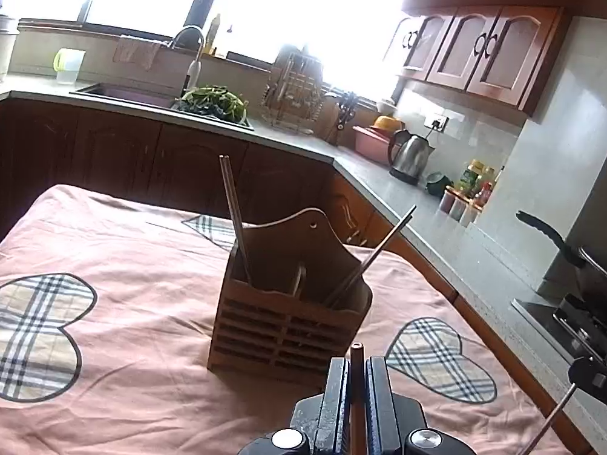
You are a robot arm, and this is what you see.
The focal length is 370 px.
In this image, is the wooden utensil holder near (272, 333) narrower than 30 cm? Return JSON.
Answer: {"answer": true}
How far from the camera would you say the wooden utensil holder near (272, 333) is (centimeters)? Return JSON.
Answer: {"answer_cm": 37.0}
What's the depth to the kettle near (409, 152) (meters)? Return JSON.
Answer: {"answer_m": 1.649}
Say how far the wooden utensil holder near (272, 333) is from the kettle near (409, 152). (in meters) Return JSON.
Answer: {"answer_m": 1.459}
